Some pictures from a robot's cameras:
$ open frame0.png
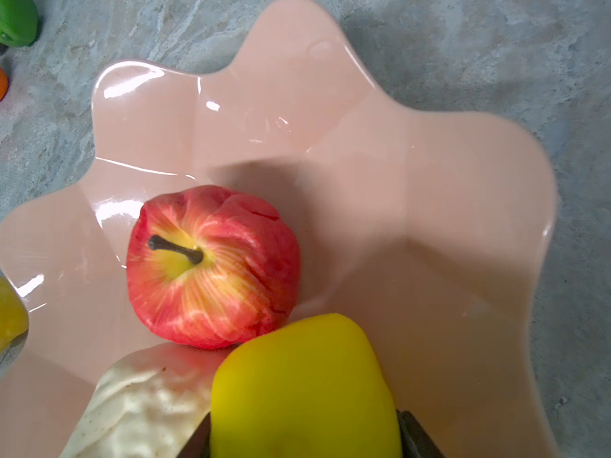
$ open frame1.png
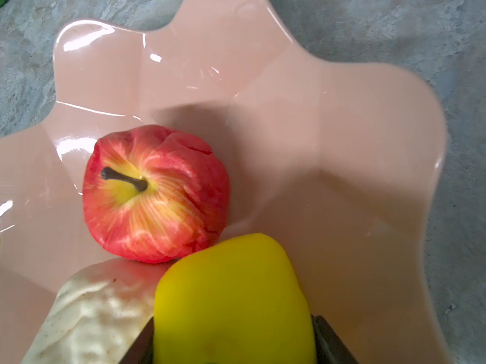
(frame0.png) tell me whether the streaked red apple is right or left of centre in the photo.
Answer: left
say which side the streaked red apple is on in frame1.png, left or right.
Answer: left
